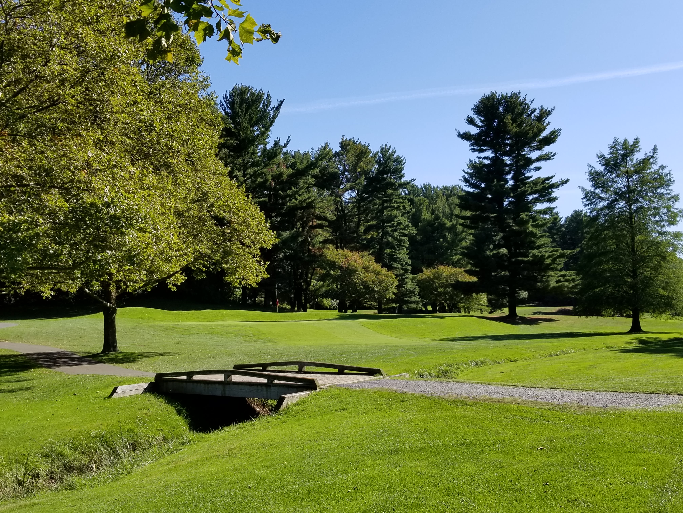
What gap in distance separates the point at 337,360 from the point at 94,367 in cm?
953

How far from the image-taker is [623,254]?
121ft

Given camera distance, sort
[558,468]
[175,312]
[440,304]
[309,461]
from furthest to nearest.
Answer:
[440,304]
[175,312]
[309,461]
[558,468]

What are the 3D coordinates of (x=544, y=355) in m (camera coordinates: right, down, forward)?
(9.88, 4.85, 24.19)

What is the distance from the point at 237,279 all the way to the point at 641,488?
2043cm

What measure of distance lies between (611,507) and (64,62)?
16.3 metres

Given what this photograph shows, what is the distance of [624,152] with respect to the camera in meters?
38.3

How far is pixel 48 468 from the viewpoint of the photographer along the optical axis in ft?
35.1

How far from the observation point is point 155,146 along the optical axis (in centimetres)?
1867

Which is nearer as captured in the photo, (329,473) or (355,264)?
(329,473)

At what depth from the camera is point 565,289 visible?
1940 inches

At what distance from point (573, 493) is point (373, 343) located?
24.6m

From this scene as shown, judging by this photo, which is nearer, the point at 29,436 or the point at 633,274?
the point at 29,436

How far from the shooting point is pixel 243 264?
23.9m

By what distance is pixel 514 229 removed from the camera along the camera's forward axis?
1901 inches

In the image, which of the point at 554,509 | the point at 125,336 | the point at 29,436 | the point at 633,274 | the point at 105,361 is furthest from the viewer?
the point at 633,274

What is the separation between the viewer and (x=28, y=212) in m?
12.5

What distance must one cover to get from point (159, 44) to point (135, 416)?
11.5 metres

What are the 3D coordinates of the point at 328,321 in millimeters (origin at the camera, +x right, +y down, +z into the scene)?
(-1045, 5173, 39469)

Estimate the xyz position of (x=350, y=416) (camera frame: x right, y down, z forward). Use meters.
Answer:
(0.19, 3.46, 10.73)

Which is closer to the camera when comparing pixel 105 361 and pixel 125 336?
pixel 105 361

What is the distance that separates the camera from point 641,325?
158 feet

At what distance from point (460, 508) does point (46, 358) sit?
68.3 ft
